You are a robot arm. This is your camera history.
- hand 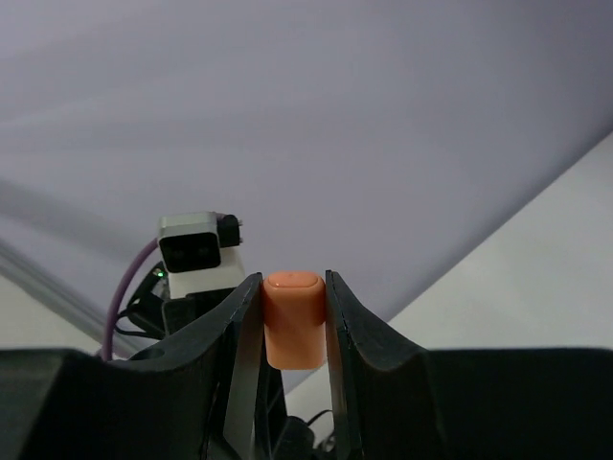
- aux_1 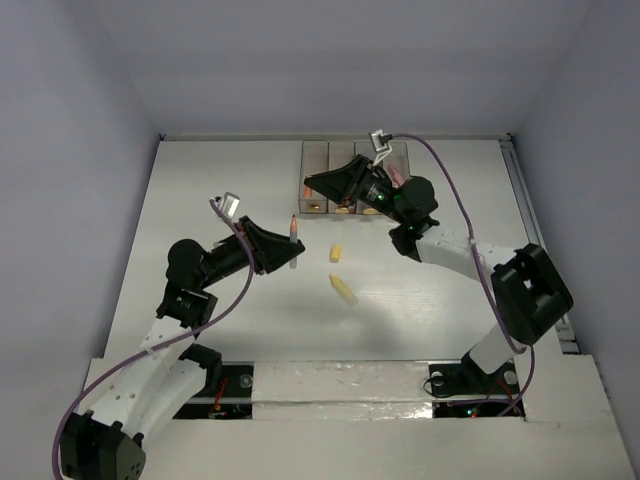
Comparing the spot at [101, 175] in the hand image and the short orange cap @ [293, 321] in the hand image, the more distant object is the spot at [101, 175] in the hand image.
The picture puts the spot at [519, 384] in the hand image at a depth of 0.032 metres.
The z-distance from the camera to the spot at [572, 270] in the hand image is 0.476 metres.
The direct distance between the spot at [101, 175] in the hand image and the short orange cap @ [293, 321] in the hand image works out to 0.656 metres.
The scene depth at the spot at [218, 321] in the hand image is 0.095 metres.
